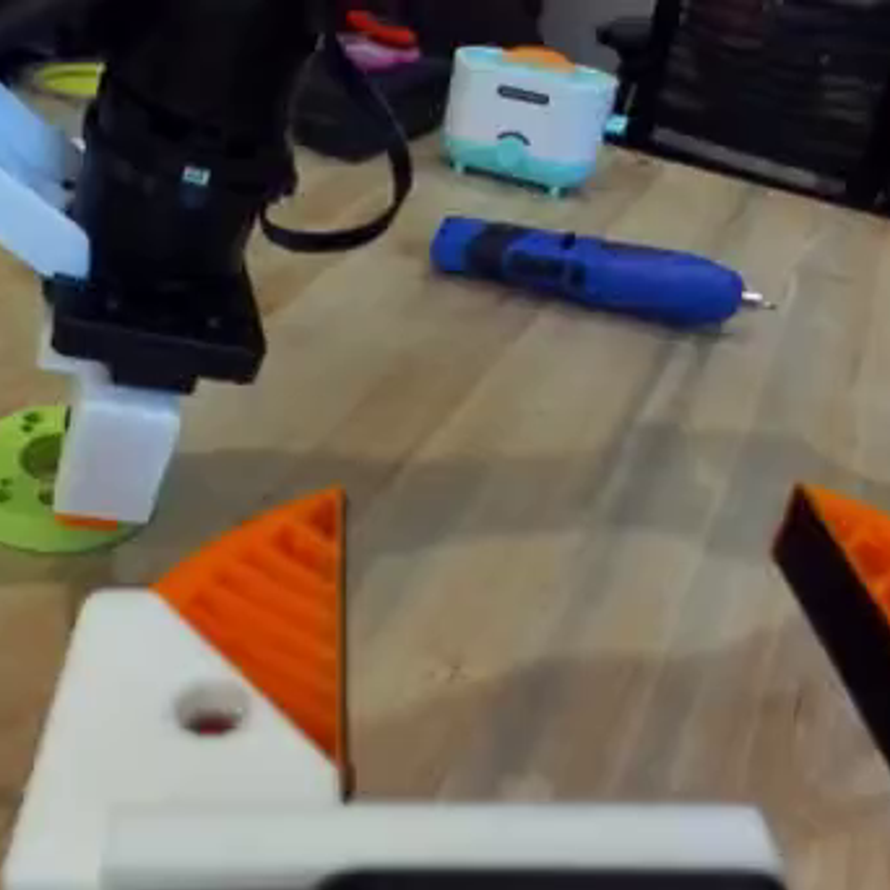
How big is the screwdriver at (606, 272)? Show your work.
Physical size ≈ 20.8 cm
Opposite edges: (437, 231), (749, 307)
Apparent size = √((749 − 437)² + (307 − 231)²) = 321 px
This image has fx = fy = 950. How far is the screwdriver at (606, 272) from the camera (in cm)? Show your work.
Distance = focal length × physical size ÷ apparent size = 950 × 20.8 ÷ 321 = 61.6 cm
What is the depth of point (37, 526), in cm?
39.0
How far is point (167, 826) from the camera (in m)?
0.113
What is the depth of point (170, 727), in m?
0.131
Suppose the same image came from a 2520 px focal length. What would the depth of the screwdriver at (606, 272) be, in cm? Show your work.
Distance = focal length × physical size ÷ apparent size = 2520 × 20.8 ÷ 321 = 163.3 cm
